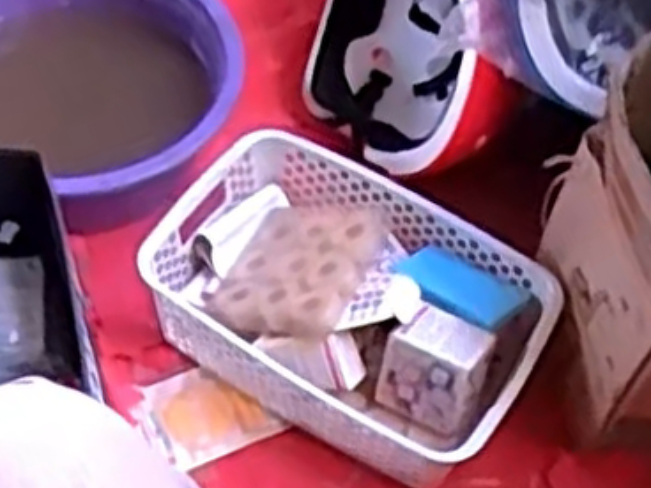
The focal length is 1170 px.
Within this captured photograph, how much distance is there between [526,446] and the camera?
0.90 meters

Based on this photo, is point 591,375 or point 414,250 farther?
point 414,250

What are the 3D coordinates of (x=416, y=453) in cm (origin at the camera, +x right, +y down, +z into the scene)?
(6.5, 15.0, 82.7)

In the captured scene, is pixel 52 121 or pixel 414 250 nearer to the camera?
pixel 414 250

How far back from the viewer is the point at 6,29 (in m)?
1.09

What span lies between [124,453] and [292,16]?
34.57 inches

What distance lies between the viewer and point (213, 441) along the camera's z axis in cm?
90.1

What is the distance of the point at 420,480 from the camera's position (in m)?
0.88

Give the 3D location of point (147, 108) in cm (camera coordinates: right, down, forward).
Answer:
(-16.7, -12.7, 111.8)

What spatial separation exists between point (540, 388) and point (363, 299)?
15.4 cm

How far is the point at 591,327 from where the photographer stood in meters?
0.86

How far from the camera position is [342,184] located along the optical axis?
38.45 inches

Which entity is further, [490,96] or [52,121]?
[52,121]

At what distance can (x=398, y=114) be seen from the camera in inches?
43.80

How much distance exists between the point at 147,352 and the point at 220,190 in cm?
14.5

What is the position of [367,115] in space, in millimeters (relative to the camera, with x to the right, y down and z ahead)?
(38, -117, 1087)

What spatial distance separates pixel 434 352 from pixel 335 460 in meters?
0.13

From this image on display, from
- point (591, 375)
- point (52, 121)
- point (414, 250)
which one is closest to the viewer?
point (591, 375)

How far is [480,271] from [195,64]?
35.5cm

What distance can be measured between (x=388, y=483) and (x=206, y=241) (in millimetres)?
245

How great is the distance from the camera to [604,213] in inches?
32.82

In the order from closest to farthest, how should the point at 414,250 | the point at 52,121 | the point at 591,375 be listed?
1. the point at 591,375
2. the point at 414,250
3. the point at 52,121

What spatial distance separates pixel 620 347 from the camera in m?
0.81
